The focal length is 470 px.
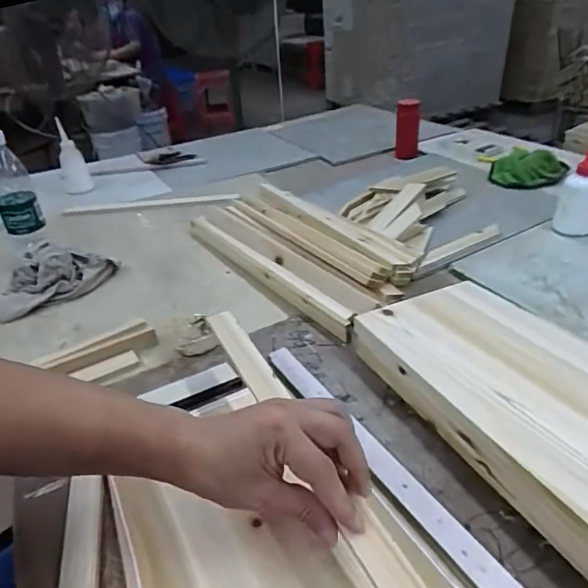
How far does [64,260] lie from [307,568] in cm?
61.5

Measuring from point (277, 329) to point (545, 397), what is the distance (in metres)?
0.327

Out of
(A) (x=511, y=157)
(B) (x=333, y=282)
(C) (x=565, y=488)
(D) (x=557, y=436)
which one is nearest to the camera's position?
(C) (x=565, y=488)

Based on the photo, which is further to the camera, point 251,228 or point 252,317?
point 251,228

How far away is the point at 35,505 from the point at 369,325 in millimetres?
379

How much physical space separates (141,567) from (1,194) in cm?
70.0

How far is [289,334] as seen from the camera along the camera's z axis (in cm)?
63.1

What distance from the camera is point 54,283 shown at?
0.746 m

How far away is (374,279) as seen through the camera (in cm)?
64.2

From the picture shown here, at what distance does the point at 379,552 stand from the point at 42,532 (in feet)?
0.961

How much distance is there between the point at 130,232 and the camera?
3.222 feet

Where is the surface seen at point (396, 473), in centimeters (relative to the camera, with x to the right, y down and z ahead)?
(9.2, 16.1, 42.5)

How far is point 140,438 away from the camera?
34.9 centimetres

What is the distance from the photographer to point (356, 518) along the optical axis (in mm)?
336

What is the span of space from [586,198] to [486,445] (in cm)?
51.0

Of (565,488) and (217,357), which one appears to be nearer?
(565,488)

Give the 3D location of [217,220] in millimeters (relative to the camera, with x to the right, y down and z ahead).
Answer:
(-149, -142, 917)

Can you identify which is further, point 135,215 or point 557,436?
point 135,215

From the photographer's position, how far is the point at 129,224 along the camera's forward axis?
0.998 m

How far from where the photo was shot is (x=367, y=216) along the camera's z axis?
0.851 m

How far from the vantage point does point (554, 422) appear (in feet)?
1.398

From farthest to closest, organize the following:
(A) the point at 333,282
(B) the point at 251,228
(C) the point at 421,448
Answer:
(B) the point at 251,228, (A) the point at 333,282, (C) the point at 421,448

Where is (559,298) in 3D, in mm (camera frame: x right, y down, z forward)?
(372, 7, 663)
